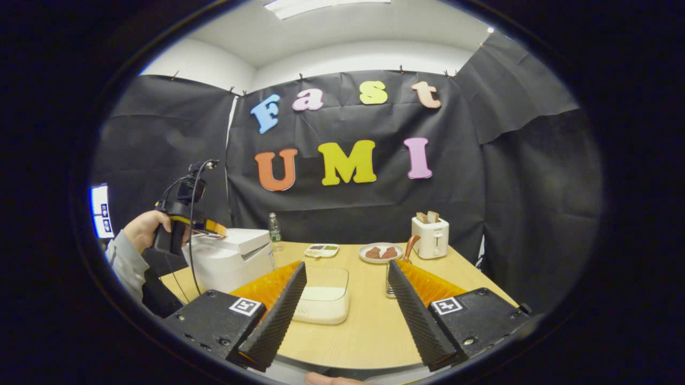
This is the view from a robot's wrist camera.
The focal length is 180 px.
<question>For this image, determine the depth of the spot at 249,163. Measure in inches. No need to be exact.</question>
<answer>It's 40 inches away.</answer>
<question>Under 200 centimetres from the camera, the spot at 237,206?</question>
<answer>Yes</answer>
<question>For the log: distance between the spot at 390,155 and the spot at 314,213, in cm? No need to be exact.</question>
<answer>Around 65 centimetres, point to point.</answer>
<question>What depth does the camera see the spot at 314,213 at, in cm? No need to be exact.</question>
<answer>Roughly 110 centimetres.</answer>
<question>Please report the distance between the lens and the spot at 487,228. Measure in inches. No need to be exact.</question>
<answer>It's 32 inches away.</answer>
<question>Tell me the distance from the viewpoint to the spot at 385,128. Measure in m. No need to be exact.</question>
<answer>Maybe 1.01 metres.</answer>
